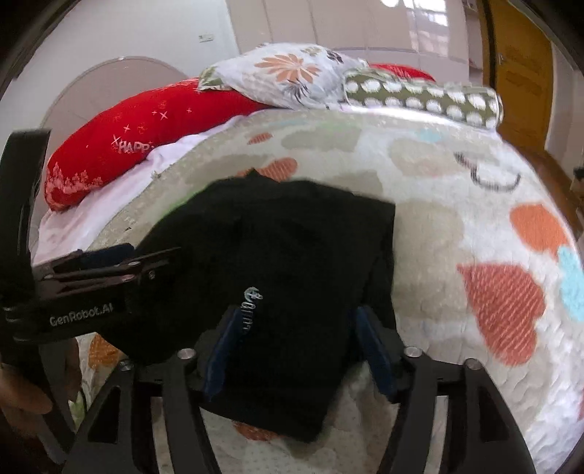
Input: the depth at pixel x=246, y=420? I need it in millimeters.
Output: I'd say 92 mm.
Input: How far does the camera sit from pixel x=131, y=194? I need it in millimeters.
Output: It's roughly 366 mm from the lens.
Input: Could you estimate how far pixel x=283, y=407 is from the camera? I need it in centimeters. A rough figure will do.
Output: Close to 9 cm.
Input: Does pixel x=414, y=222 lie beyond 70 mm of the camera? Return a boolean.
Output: True
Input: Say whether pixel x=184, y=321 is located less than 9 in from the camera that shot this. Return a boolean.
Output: True
